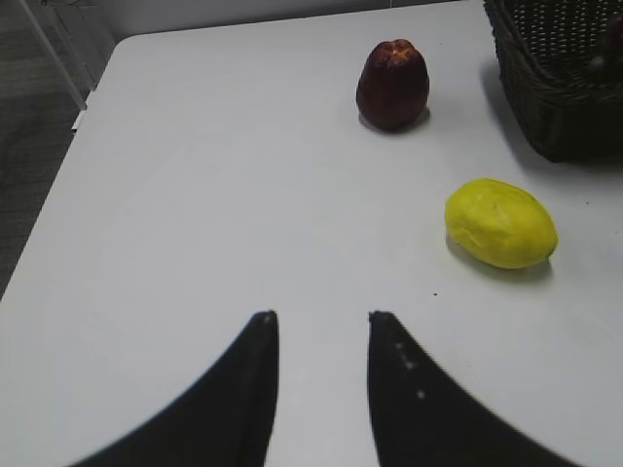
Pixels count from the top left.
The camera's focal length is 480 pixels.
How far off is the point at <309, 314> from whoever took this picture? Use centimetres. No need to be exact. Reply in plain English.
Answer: About 35 centimeters.
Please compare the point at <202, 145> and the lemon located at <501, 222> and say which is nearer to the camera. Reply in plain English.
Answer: The lemon located at <501, 222> is the nearer one.
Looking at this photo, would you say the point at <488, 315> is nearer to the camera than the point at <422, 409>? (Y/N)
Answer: N
